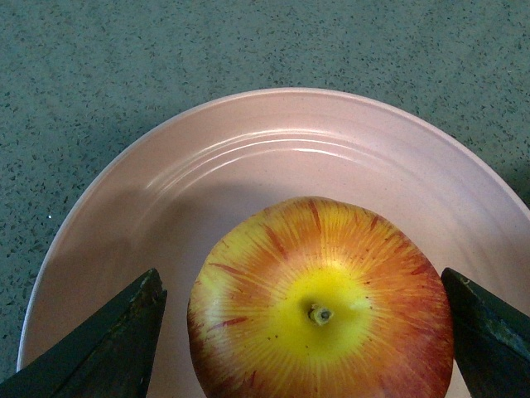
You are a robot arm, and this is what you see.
Q: Which way must you shift to be aligned with the plate @ x=249, y=157: left or right?
A: left
Q: my fingertips and the apple @ x=321, y=311: how far apart? In centimeters, please. A rough figure will do.
A: around 3 centimetres
Q: How much does the wrist need to advance for the fingertips to be even with the plate @ x=249, y=157? In centimeters, please. A rough figure will do.
A: around 7 centimetres
